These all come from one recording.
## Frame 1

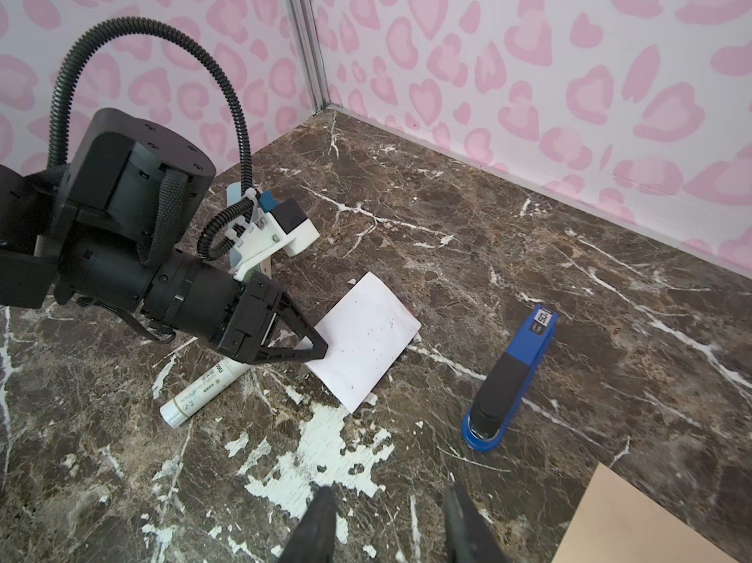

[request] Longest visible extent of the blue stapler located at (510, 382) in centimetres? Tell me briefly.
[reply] Best guess, 15.2 cm.
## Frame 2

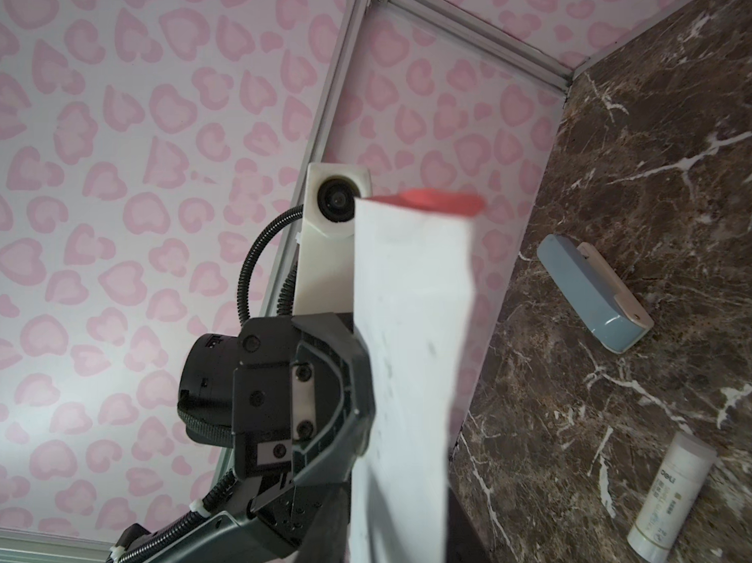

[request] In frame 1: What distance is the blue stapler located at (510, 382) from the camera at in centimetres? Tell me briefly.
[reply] It's roughly 29.2 cm from the lens.
